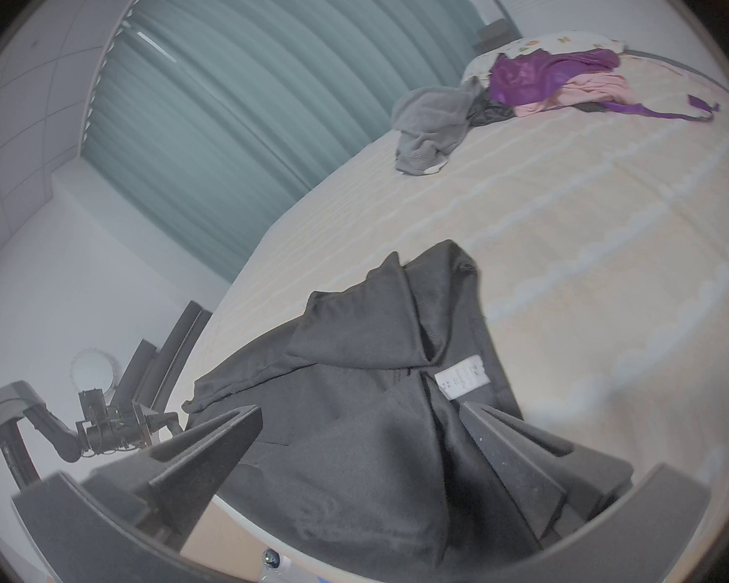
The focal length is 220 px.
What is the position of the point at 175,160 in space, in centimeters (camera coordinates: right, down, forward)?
(-160.3, -115.4, 131.1)

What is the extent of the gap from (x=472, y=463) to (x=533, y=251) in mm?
152

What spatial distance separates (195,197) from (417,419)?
2351 millimetres

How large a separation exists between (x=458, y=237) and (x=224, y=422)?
0.755 ft

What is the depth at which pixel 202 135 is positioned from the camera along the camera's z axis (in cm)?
120.5

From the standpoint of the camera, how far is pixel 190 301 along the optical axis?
194.9 cm

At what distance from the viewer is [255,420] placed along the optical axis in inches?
3.08

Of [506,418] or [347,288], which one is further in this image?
[347,288]

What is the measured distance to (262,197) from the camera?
161.2 cm

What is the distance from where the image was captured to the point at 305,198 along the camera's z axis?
1.207 m

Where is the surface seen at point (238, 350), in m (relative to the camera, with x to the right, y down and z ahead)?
(-0.241, 0.112, 0.371)

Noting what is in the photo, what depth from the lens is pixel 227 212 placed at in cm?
170.8

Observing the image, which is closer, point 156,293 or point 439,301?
point 439,301

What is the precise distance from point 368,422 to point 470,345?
85 mm

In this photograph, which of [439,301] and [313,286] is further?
[313,286]

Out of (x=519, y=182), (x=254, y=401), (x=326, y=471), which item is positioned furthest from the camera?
(x=254, y=401)

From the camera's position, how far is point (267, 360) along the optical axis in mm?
275

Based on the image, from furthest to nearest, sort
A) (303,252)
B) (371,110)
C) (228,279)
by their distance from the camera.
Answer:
(228,279) → (371,110) → (303,252)

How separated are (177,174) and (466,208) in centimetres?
232.5

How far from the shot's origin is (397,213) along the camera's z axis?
0.320 metres

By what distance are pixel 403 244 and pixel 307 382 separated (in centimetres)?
19.1

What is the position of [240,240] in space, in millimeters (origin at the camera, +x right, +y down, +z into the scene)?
(-1204, -507, 1926)

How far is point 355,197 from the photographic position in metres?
0.513
